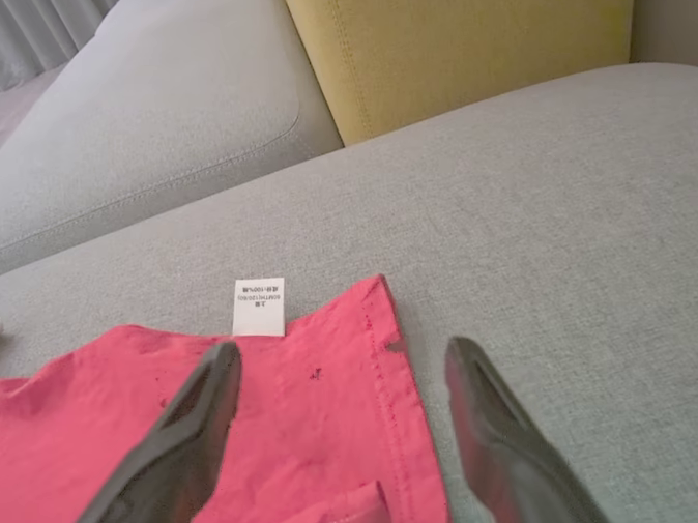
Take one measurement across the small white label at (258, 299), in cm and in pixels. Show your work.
True span: about 3.0 cm
Edge pixels: (258, 279), (258, 335)
Span in pixels = 335 - 279 = 56 px
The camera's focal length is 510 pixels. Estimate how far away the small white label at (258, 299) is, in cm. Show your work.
Depth = focal length * true span / span in pixels = 510 * 3.0 / 56 = 27.3 cm
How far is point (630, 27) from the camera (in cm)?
49.9
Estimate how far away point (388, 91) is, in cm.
50.4
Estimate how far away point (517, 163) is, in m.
0.321
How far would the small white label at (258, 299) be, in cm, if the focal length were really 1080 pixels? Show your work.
Depth = focal length * true span / span in pixels = 1080 * 3.0 / 56 = 57.9 cm
